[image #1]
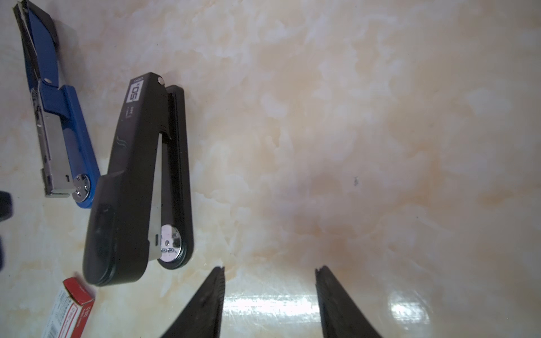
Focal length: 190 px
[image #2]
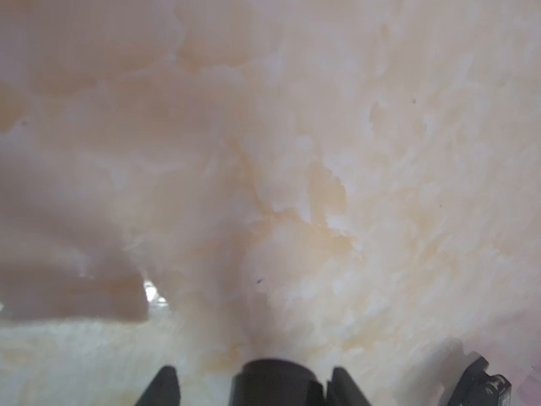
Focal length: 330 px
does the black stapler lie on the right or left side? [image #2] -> Right.
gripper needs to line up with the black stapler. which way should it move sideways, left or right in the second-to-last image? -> Left.
